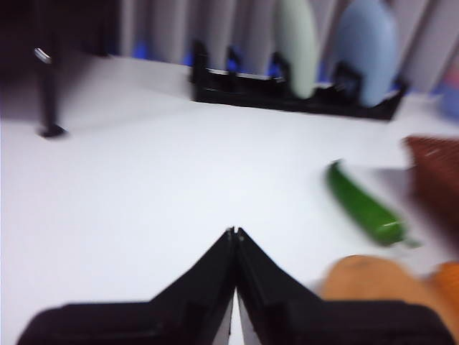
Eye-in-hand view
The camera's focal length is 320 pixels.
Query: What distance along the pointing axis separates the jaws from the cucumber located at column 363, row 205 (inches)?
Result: Roughly 7.5 in.
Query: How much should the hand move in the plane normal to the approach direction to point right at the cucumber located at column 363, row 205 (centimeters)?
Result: It's 13.3 cm to the right and 7.9 cm down in the gripper's frame.
